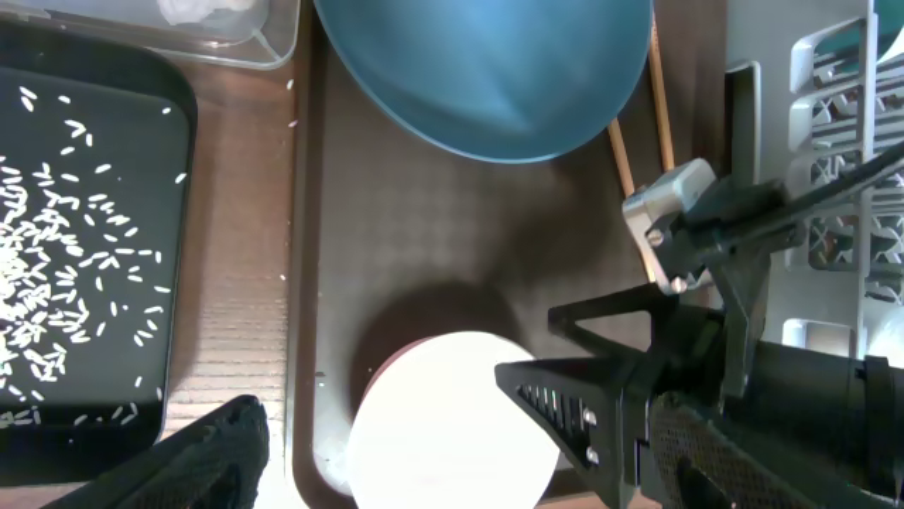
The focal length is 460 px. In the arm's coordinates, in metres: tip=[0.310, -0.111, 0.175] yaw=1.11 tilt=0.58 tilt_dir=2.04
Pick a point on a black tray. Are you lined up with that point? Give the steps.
Black tray: pixel (120, 84)
Going straight down, the gripper lands at: (339, 312)
Gap right in the picture ≈ -0.105 m
Gap up in the picture ≈ 0.115 m
Picture right, in the arm's axes = (cos(yaw), sin(yaw)) = (cos(1.11), sin(1.11)) = (0.445, 0.896)
Picture up, in the arm's axes = (-sin(yaw), cos(yaw)) = (-0.896, 0.445)
Move = gap right · picture right + gap up · picture up = -0.105 · (0.445, 0.896) + 0.115 · (-0.896, 0.445) = (-0.150, -0.043) m
Goal = tip + move = (0.310, -0.111) + (-0.150, -0.043) = (0.160, -0.154) m
Length of the move = √((-0.150)² + (-0.043)²) = 0.156 m
Lined up (within 0.02 m)? 0.156 ≥ 0.02, so no
